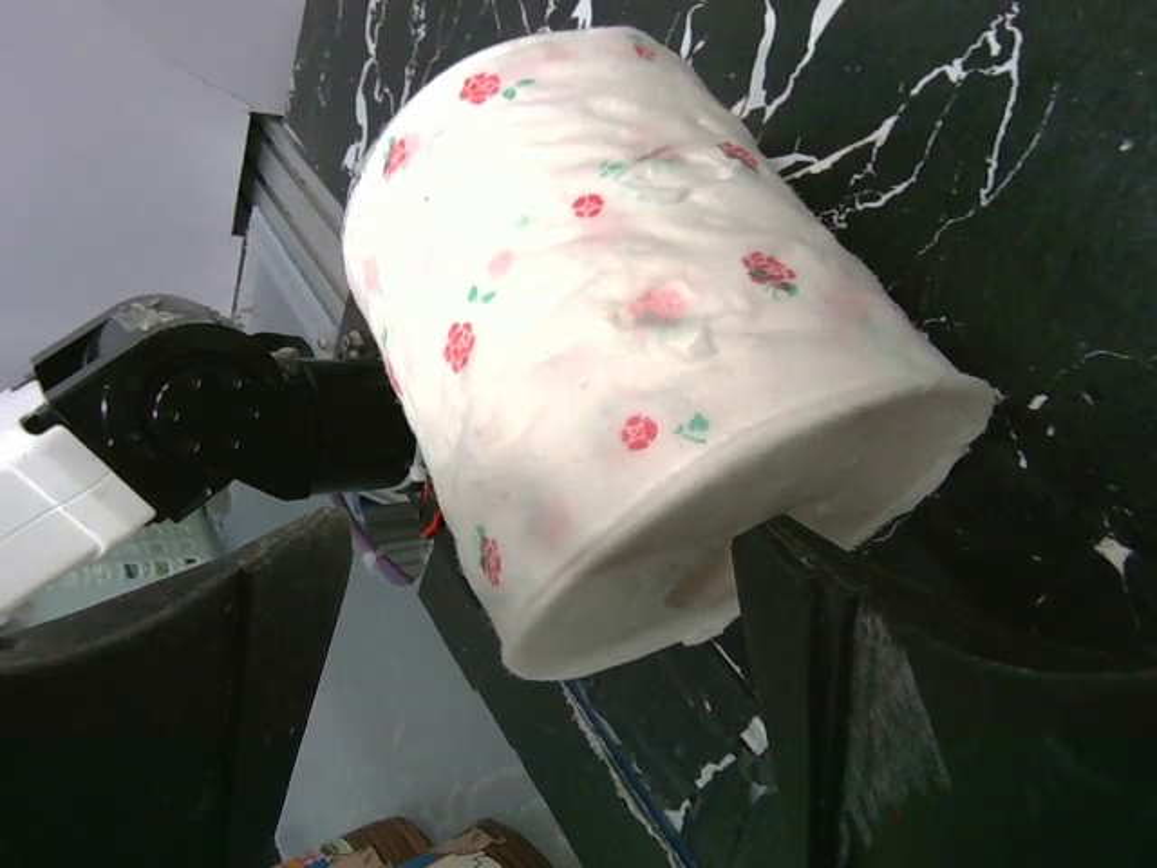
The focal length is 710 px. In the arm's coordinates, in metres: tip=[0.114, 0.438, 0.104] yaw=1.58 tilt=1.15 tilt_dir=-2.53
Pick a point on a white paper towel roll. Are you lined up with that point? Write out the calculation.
White paper towel roll: at (644, 362)
Where the gripper would land if lowered vertically: (778, 495)
Error right in the image ≈ 0.040 m (measured in the arm's xy plane; from this camera angle, the point appears left of the landing spot)
Error up in the image ≈ 0.030 m
Image right, in the arm's axes = (cos(yaw), sin(yaw)) = (cos(1.58), sin(1.58)) = (-0.009, 1.000)
Image up, in the arm's axes = (-sin(yaw), cos(yaw)) = (-1.000, -0.009)
Move = error right * image right + error up * image up = 0.040 * (-0.009, 1.000) + 0.030 * (-1.000, -0.009) = (-0.030, 0.040) m
Target = tip + move = (0.114, 0.438) + (-0.030, 0.040) = (0.084, 0.478) m
Distance to move = sqrt((-0.030)^2 + 0.040^2) = 0.050 m
Lined up (within 0.02 m)? 0.050 >= 0.02, so no
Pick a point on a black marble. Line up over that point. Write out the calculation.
Black marble: at (969, 140)
Where the gripper would land if lowered vertically: (778, 495)
Error right in the image ≈ 0.053 m
Error up in the image ≈ 0.086 m
Image right, in the arm's axes = (cos(yaw), sin(yaw)) = (cos(1.58), sin(1.58)) = (-0.009, 1.000)
Image up, in the arm's axes = (-sin(yaw), cos(yaw)) = (-1.000, -0.009)
Move = error right * image right + error up * image up = 0.053 * (-0.009, 1.000) + 0.086 * (-1.000, -0.009) = (-0.086, 0.052) m
Target = tip + move = (0.114, 0.438) + (-0.086, 0.052) = (0.028, 0.490) m
Distance to move = sqrt((-0.086)^2 + 0.052^2) = 0.100 m
Lined up before moving (within 0.02 m)? 0.100 >= 0.02, so no
